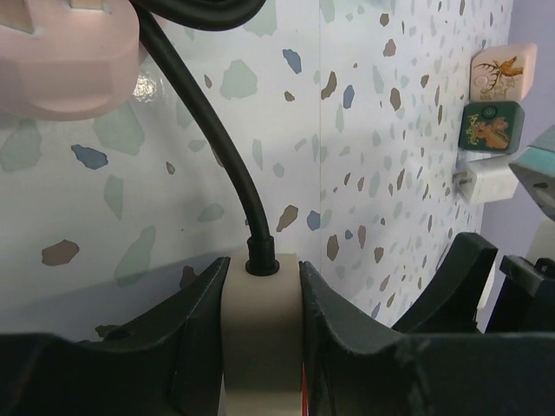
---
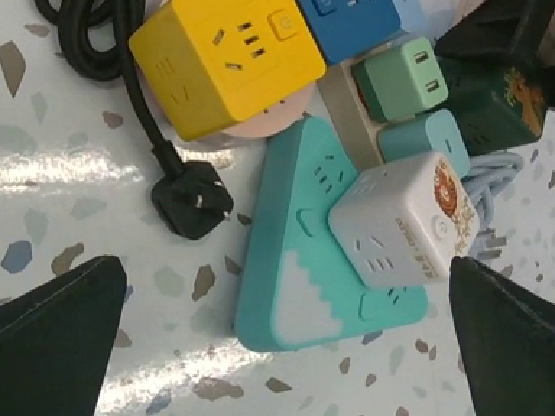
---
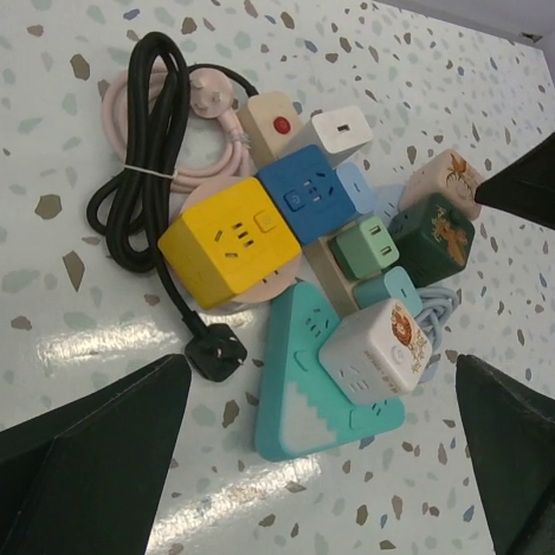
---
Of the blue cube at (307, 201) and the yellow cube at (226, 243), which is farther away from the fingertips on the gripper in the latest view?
The blue cube.
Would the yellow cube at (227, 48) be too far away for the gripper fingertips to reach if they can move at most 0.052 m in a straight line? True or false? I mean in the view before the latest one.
True.
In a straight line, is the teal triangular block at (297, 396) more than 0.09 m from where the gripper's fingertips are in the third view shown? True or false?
True.
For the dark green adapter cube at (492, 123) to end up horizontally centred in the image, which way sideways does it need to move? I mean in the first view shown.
Left.
